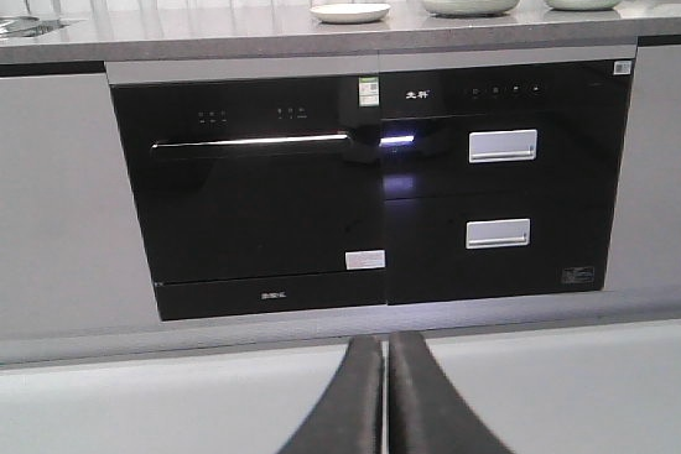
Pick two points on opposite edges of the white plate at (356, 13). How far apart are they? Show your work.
Real size ≈ 17.4 cm
Edge pixels: (312, 13), (386, 13)
Apparent size = 386 - 312 = 74 px
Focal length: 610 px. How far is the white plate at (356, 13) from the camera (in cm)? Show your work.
Depth = focal length · real size / apparent size = 610 · 17.4 / 74 = 143.4 cm
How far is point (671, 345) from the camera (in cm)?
157.9
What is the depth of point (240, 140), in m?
1.386
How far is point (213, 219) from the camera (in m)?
1.466
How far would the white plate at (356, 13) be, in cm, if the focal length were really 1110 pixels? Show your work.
Depth = focal length · real size / apparent size = 1110 · 17.4 / 74 = 261.0 cm
